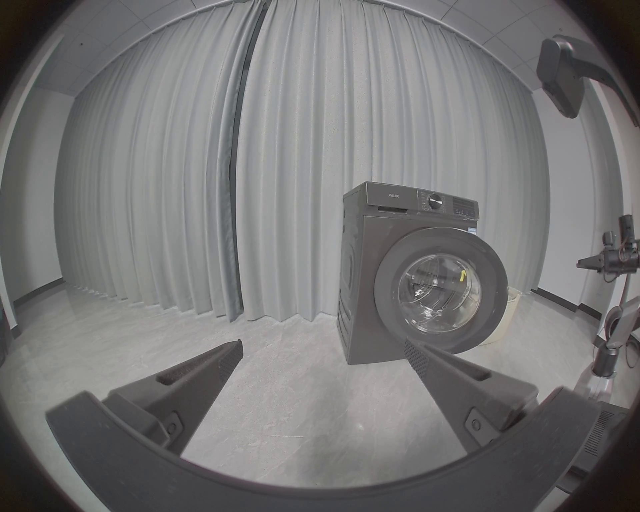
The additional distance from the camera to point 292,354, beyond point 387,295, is 21.0 cm.
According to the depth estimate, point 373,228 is 61.0 cm from the camera.
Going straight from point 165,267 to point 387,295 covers 145.6 cm.
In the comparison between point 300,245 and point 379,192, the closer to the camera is point 379,192.
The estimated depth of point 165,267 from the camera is 102.0 cm.
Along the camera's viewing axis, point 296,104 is 84.5 cm out.
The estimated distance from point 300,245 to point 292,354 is 62.9 cm.
